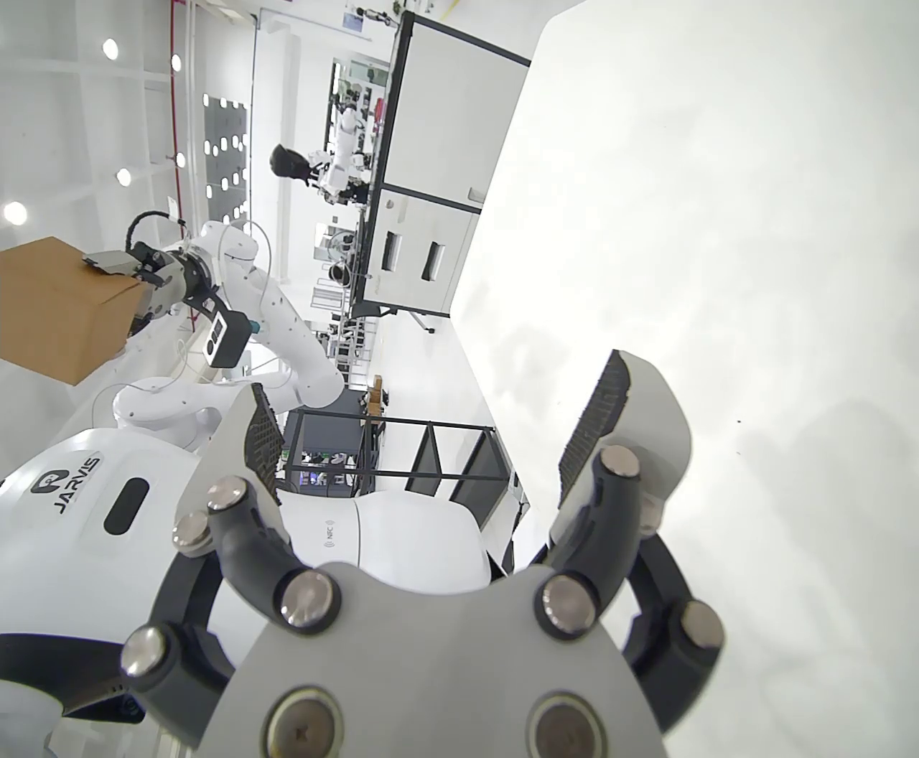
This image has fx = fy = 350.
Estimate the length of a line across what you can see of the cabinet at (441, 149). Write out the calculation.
Physical span: about 71.8 cm
Endpoints: (407, 309), (467, 34)
Span in the image = sqrt((467 - 407)^2 + (309 - 34)^2) = 281 px
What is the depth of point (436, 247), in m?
1.02
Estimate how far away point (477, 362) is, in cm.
66.2
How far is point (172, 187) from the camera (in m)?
5.43
